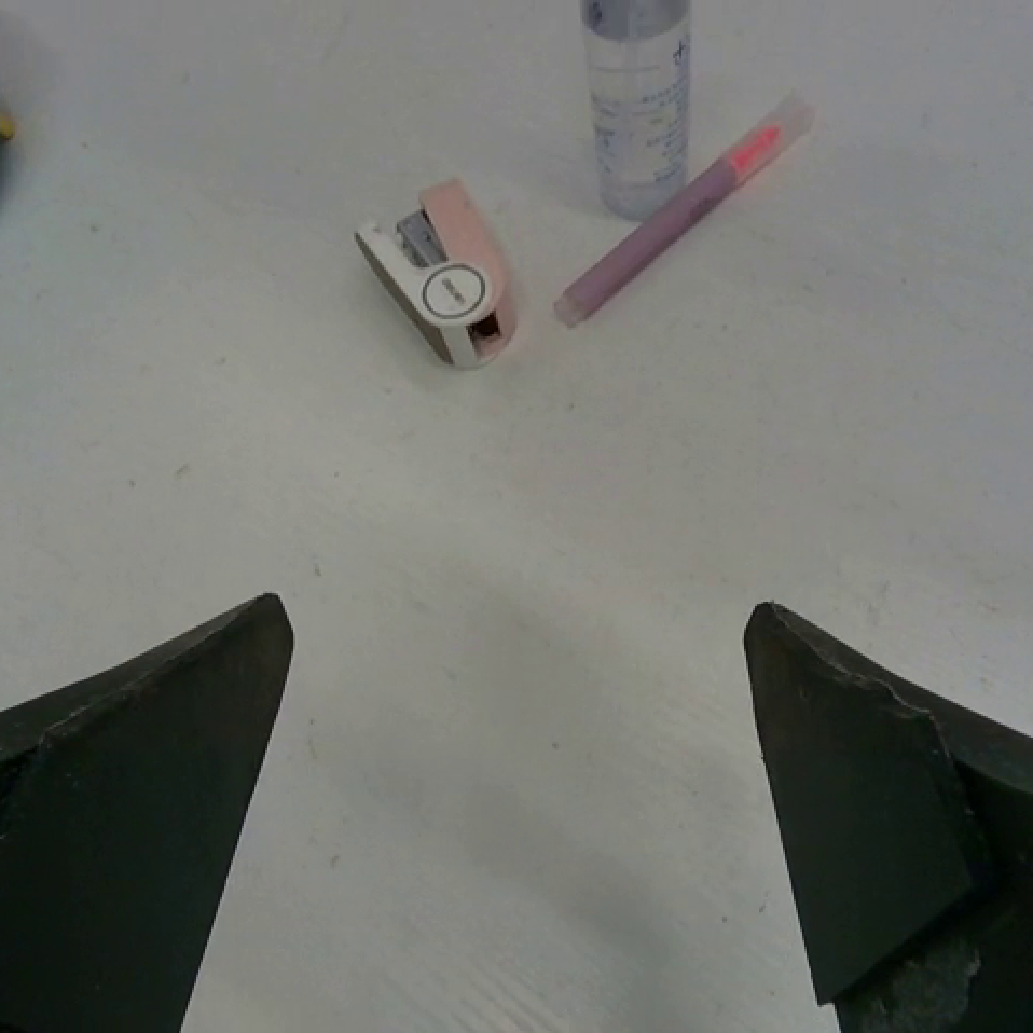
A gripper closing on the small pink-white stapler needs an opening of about 3.7 cm.
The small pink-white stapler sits 27.8 cm from the camera.
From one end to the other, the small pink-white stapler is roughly 5.8 cm.
